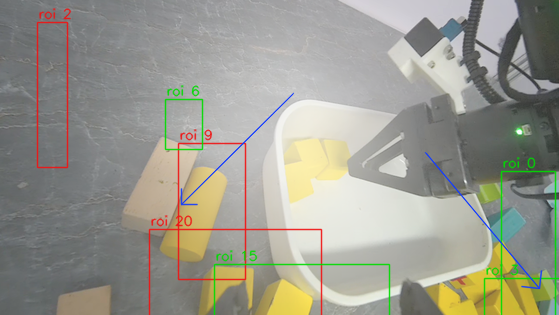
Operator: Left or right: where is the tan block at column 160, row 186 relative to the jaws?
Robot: Left.
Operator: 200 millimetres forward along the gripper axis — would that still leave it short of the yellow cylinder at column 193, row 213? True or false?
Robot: False.
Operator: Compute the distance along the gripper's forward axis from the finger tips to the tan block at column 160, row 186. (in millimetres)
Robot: 107 millimetres.
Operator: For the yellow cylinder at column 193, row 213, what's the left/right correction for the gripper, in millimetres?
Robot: Left by 90 millimetres.
